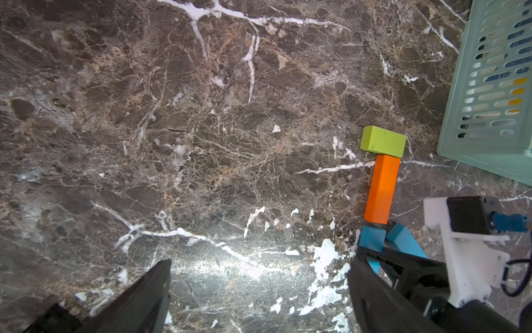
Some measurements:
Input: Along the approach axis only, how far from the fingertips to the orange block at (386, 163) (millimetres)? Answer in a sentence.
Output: Moving straight along its axis, the tool tip reaches the level of the orange block at (386, 163) after 168 millimetres.
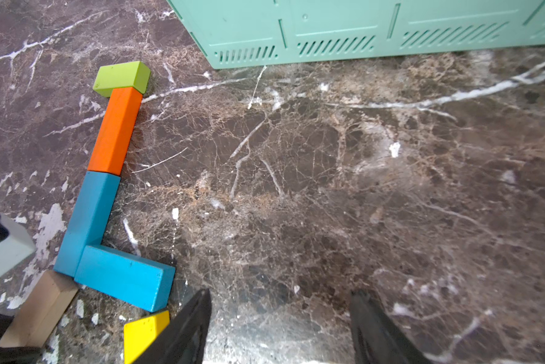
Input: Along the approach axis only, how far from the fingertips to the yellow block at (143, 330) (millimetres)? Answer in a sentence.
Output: Moving straight along its axis, the tool tip reaches the level of the yellow block at (143, 330) after 28 millimetres.
